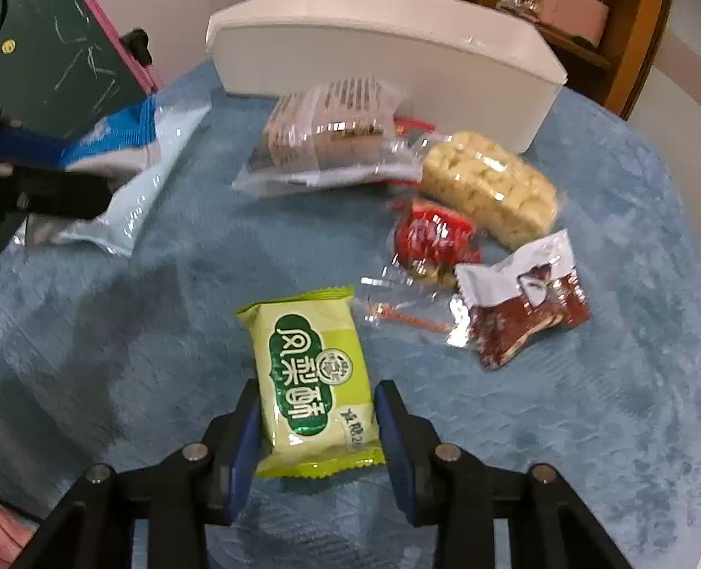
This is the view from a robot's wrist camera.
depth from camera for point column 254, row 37 From where the picture was taken, point column 254, row 37 is about 212 mm away.
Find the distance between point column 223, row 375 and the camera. The depth of point column 223, row 375 is 141 mm.
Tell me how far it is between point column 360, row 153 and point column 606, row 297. Going straight from point column 360, row 153 to point column 606, row 297 covers 177 mm.
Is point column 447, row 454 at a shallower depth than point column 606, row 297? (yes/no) yes
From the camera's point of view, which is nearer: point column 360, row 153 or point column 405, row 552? Looking at point column 360, row 153 and point column 405, row 552, what sits nearer the lens is point column 405, row 552.
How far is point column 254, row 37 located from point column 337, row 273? From point column 254, row 37 to point column 337, row 273 it is 214 mm.
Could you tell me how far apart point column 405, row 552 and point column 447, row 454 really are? The actual distance between point column 405, row 552 and point column 447, row 454 is close to 73 mm.
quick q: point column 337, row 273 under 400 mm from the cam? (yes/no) yes
